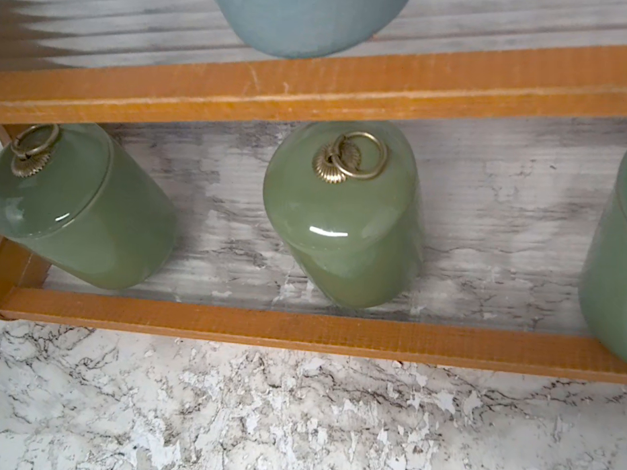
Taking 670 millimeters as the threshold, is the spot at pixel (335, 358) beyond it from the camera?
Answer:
no
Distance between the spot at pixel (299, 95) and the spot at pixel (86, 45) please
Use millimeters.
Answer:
107 millimeters
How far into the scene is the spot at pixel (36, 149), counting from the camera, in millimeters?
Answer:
256 millimeters
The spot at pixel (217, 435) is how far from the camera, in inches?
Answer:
10.6 inches
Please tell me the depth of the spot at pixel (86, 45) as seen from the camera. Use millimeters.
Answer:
205 millimeters
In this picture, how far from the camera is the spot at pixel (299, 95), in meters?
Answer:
0.150 meters
